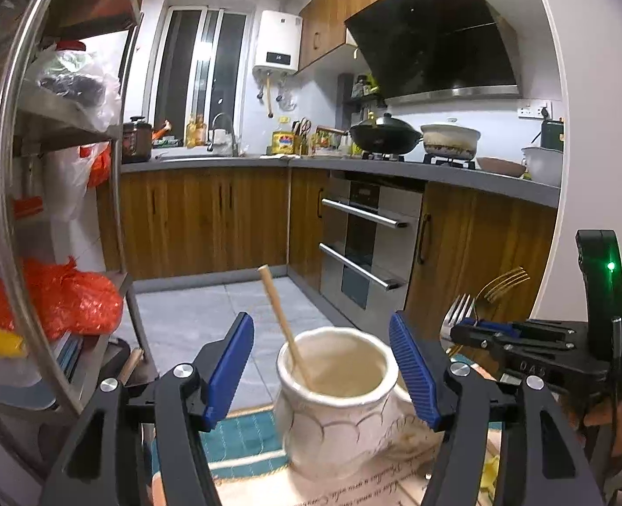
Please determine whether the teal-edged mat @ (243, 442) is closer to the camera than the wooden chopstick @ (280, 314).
No
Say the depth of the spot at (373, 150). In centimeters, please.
120.8
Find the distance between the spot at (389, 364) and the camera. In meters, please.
0.171
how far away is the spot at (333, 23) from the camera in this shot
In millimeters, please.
1259
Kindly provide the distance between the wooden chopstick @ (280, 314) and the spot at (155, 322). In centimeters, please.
132.5
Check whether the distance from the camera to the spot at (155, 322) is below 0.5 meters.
No
